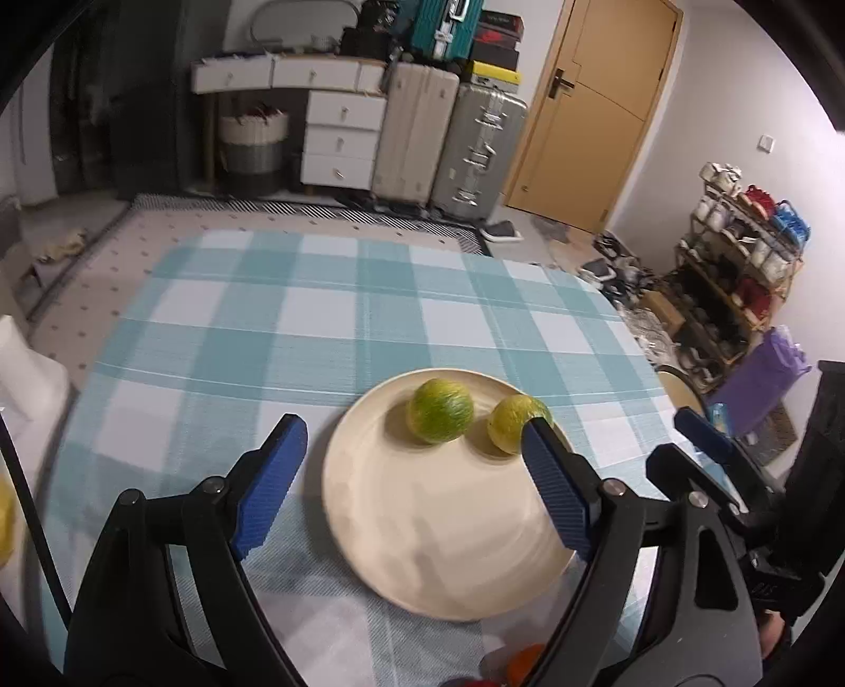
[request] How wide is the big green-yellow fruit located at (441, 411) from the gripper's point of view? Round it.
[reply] 5 cm
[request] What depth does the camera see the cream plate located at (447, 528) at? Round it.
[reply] 21 cm
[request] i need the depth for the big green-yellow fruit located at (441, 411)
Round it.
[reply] 24 cm
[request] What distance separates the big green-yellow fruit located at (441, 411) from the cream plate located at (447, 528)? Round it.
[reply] 9 cm
